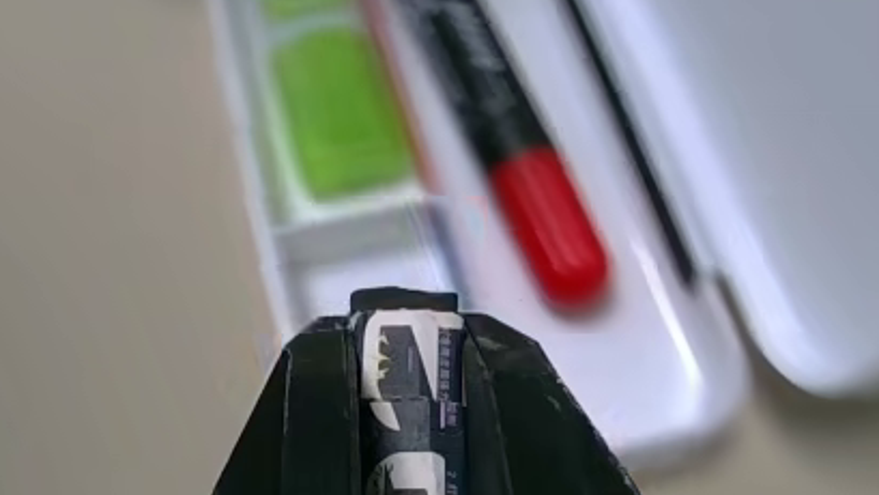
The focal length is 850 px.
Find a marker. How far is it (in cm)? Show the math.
Location: (534, 190)
Endpoints: (452, 103), (514, 72)
Size in the image = √((514 - 452)² + (103 - 72)²) = 69 px
Actual size ≈ 1.5 cm
Depth = focal length × actual size / size in the image = 850 × 1.5 / 69 = 18.5 cm
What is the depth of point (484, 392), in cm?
9.9
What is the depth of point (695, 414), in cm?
16.8
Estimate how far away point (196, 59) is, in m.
0.209
